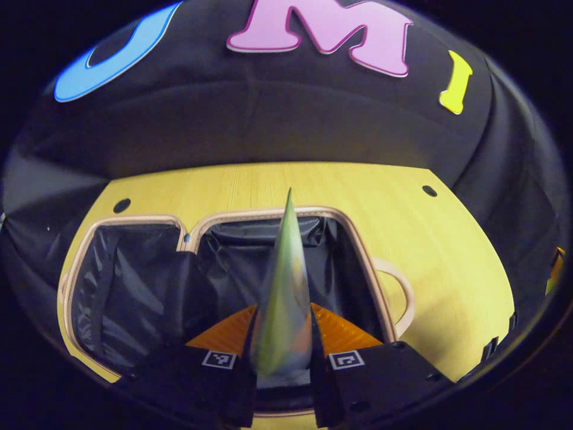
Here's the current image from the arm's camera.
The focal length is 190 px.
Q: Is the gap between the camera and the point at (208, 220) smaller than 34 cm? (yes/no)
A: Yes.
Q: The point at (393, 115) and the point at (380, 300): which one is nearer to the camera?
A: The point at (380, 300).
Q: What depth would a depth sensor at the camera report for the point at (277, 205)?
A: 38.7 cm.
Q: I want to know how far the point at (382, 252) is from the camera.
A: 32.2 cm.
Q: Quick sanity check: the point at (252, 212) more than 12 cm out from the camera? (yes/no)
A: Yes.
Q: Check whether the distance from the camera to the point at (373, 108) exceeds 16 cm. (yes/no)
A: Yes.
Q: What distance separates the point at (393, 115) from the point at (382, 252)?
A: 36.6 cm.
